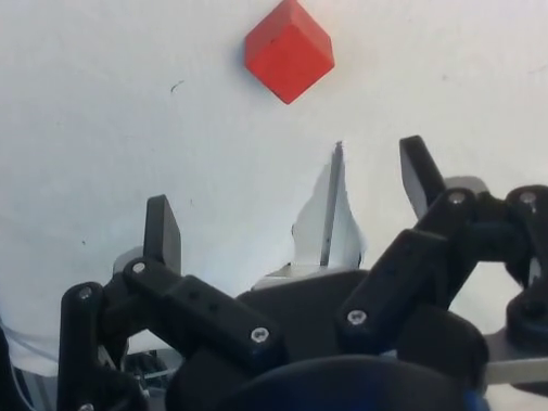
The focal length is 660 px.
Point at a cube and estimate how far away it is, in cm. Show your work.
Pixel: (289, 50)
Edge pixels: (259, 80), (318, 24)
Apparent size = sqrt((318 - 259)**2 + (80 - 24)**2) = 81 px
Actual size ~ 6.4 cm
Distance = focal length * actual size / apparent size = 660 * 6.4 / 81 = 52.1 cm
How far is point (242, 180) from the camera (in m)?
0.640
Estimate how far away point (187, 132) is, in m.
0.608
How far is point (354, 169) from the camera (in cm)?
62.0
